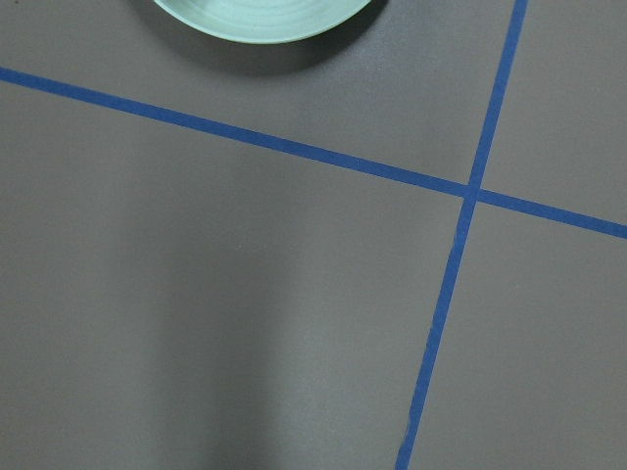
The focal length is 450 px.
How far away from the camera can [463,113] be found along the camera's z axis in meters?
0.359

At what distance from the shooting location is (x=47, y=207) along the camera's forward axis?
0.354m

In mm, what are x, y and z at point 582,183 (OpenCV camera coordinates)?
(216, -40, 363)

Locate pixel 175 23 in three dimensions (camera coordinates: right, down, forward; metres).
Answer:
(-0.108, -0.164, 0.354)

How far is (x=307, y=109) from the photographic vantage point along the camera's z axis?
1.171 feet

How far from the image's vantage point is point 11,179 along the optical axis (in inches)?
13.91

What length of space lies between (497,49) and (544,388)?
0.275 m

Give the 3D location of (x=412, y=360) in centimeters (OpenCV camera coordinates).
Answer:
(8.0, 10.2, 36.3)

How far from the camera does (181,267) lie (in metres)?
0.358

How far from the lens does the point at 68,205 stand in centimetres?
35.5

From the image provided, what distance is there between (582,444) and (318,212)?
286mm

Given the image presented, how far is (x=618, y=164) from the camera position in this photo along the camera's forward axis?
36.3cm

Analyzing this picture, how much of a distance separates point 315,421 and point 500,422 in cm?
14.9

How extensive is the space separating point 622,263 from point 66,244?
44.5 centimetres

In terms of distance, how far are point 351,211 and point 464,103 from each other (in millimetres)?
125

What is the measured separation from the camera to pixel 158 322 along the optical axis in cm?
35.8

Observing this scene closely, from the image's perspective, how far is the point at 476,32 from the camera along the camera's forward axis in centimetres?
35.8

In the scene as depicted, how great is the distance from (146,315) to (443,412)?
0.250 m
